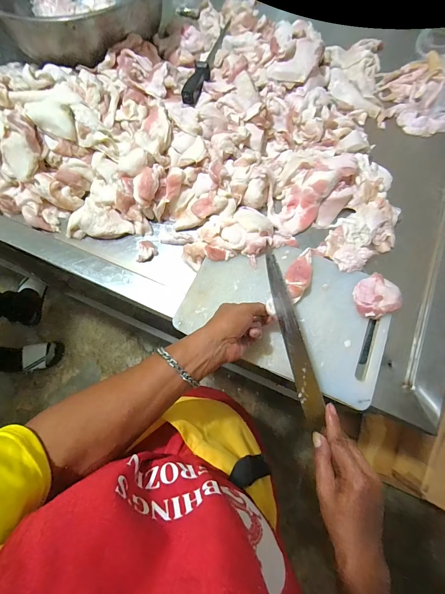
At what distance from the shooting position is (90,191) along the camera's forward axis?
22.17 inches

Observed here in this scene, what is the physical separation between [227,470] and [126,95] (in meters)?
0.672

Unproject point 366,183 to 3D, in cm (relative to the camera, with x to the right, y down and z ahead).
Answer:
(27.8, -21.9, 55.4)

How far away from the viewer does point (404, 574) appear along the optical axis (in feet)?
3.939

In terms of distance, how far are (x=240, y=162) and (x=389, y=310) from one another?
1.246ft

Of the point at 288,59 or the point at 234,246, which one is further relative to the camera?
the point at 288,59

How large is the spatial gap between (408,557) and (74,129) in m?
1.869

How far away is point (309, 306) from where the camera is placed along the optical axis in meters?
0.501

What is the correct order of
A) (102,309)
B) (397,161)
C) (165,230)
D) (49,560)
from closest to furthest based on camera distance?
(49,560)
(165,230)
(397,161)
(102,309)

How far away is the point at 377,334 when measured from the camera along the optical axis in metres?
0.484

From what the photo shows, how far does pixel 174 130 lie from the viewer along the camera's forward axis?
548 mm

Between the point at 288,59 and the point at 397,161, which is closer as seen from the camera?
the point at 288,59

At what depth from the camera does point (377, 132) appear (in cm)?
64.9

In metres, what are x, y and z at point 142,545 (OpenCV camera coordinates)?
(-0.052, 0.162, 0.187)

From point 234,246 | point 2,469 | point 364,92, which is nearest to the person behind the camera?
point 2,469

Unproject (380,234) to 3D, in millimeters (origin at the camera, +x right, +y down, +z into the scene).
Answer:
(300, -118, 545)

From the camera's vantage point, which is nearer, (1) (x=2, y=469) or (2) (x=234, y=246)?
(1) (x=2, y=469)

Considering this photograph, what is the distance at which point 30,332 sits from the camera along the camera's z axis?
1.402 m

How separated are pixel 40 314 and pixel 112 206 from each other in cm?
108.7

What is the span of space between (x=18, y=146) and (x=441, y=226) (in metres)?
0.807

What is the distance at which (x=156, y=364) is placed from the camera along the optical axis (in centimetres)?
34.2

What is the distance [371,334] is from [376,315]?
0.033 m

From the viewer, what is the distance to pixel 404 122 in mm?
636
